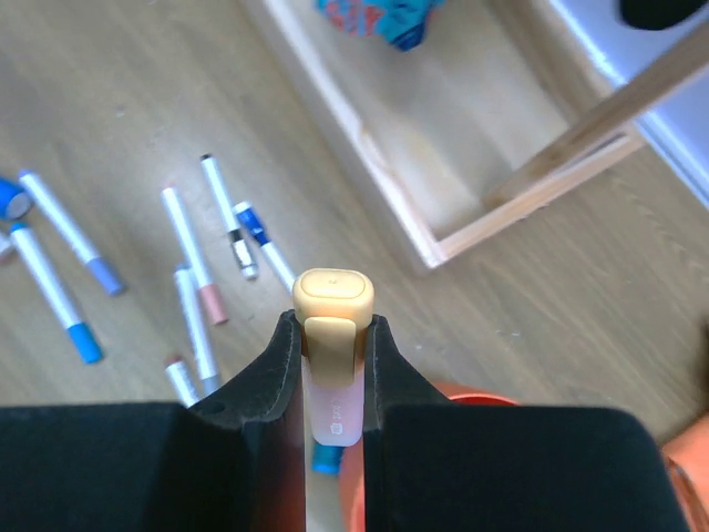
Query: Going by depth from the camera, is point 109,244 the nearer one relative to the chunky yellow-capped highlighter at 332,297?
A) Yes
B) No
Result: B) No
Query: Depth reading at point 304,140?
A) 83.2 cm
B) 39.0 cm
Result: B) 39.0 cm
Query: Estimate the distance from the camera to point 654,241.
A) 42.2 cm
B) 19.3 cm
Result: A) 42.2 cm
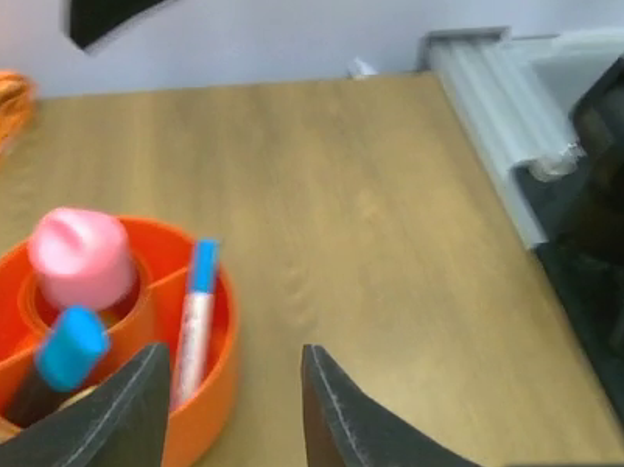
Query: Going by depth from the camera, is the pink highlighter at 84,257 the nearer one relative to the pen at 195,318?
A) Yes
B) No
Result: A) Yes
Query: Depth reading at the cup at 203,411?
A) 8.0 cm
B) 30.3 cm
C) 15.6 cm
D) 4.1 cm
Result: B) 30.3 cm
Query: Estimate the distance from the camera to point 602,94.
A) 8.9 cm
B) 19.3 cm
C) 41.8 cm
Result: C) 41.8 cm
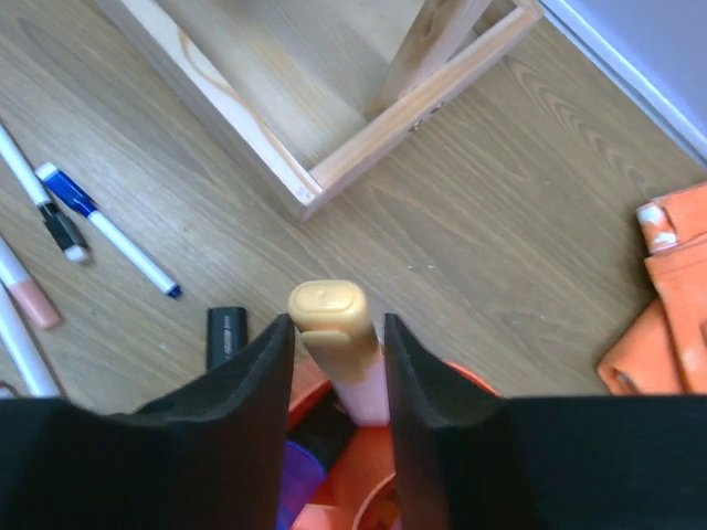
Query: Going by depth from the camera, is the cup at 373,464 the nearer one relative to point 277,244?
A) Yes
B) No
Result: A) Yes
Query: Depth reading at point 21,361?
A) 13.7 cm
B) 45.0 cm
C) 24.8 cm
Result: C) 24.8 cm
Query: Estimate the distance from the camera to the purple highlighter at 293,486.
A) 4.4 cm
B) 8.9 cm
C) 17.9 cm
Result: C) 17.9 cm
